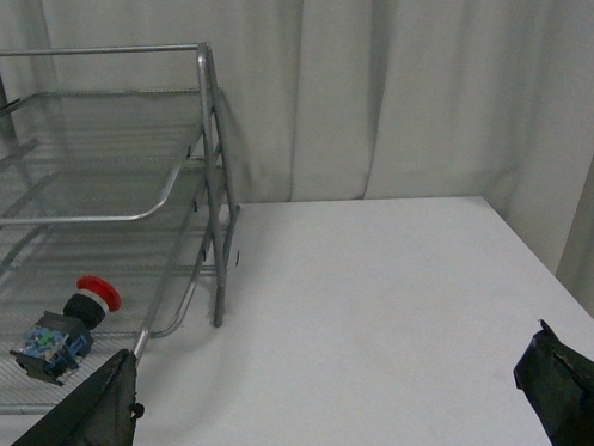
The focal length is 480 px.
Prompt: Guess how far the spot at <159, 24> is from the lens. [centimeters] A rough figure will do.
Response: I'd estimate 61 centimeters.

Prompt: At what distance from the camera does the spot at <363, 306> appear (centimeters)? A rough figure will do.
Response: I'd say 54 centimeters.

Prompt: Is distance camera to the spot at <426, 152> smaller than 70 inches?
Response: yes

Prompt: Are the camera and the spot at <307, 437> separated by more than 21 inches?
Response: no

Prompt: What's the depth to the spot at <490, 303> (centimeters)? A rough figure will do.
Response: Looks like 54 centimeters.

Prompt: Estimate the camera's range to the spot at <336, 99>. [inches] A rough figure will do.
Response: The depth is 26 inches.

